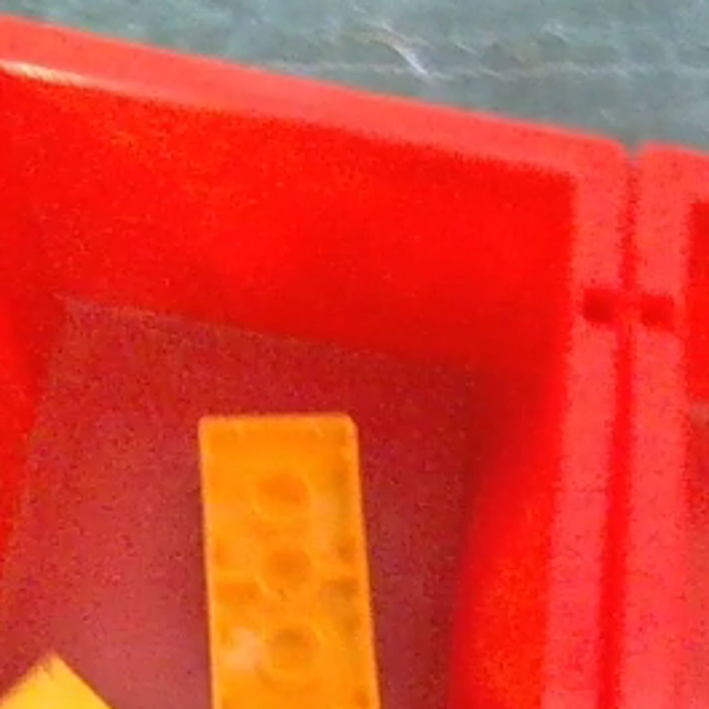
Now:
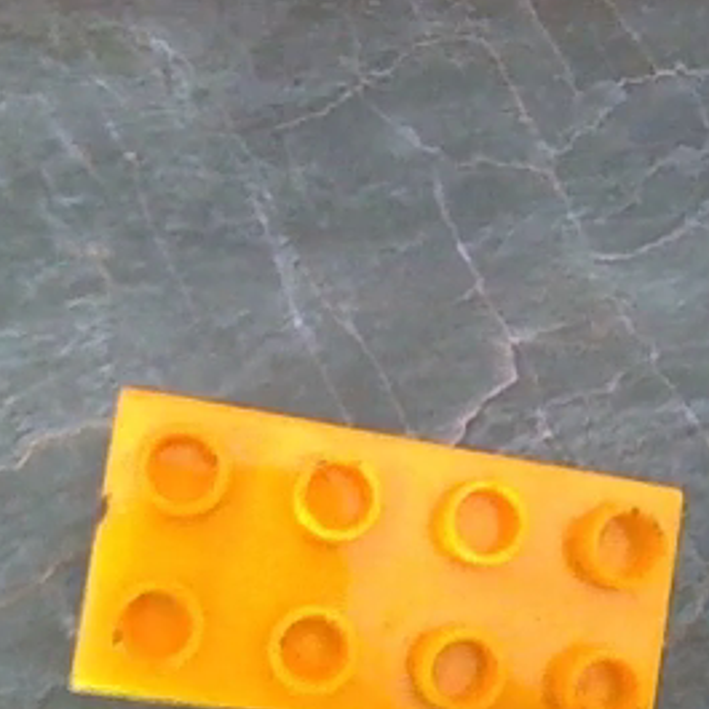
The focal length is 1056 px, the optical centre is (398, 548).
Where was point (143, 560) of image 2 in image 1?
out of view
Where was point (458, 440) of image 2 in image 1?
out of view
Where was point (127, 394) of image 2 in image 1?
out of view
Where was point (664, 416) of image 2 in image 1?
out of view
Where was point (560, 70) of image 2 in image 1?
out of view
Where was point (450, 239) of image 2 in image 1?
out of view
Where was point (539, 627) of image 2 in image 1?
out of view
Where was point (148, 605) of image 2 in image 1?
out of view
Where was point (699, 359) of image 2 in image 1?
out of view
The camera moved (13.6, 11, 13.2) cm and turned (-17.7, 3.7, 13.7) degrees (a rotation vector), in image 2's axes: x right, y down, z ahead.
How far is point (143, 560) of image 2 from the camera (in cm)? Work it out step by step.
In image 1: out of view, so can't triangulate
Estimated depth ≈ 10.8 cm
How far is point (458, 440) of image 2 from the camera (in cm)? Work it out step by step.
In image 1: out of view, so can't triangulate
Estimated depth ≈ 12.5 cm
